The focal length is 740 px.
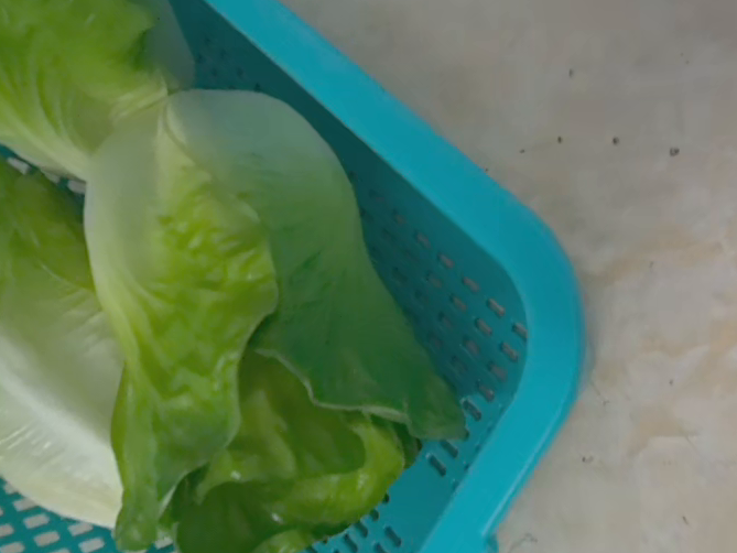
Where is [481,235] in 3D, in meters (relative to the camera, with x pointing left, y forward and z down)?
(-0.025, 0.161, -0.008)

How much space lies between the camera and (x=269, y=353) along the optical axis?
0.232 m

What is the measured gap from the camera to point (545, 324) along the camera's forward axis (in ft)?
0.500

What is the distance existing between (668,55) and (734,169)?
46 millimetres

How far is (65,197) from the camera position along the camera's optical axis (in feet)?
1.145

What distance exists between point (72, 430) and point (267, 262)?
12.5 centimetres

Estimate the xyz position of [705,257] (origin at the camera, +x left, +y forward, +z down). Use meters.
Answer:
(-0.113, 0.231, -0.006)

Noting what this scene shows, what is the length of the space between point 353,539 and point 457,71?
187mm

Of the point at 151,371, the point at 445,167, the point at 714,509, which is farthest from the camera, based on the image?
the point at 151,371

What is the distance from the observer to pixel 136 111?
11.17 inches

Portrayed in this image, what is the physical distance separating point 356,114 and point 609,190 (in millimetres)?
114

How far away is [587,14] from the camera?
0.270 metres

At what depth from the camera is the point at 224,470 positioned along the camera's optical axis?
24.7 cm

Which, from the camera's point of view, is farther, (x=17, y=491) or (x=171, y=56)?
(x=17, y=491)

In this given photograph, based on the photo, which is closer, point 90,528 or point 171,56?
point 171,56

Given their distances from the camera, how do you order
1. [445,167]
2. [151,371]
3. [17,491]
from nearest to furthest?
[445,167] → [151,371] → [17,491]

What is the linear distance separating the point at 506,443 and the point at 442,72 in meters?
0.188

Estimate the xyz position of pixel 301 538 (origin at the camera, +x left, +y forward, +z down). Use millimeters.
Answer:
(23, 287, 92)

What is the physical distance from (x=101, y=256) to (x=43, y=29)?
0.213 feet

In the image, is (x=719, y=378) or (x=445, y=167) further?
(x=719, y=378)

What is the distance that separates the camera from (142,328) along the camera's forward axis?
26.1cm

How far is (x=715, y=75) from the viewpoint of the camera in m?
0.235

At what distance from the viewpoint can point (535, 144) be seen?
11.03 inches
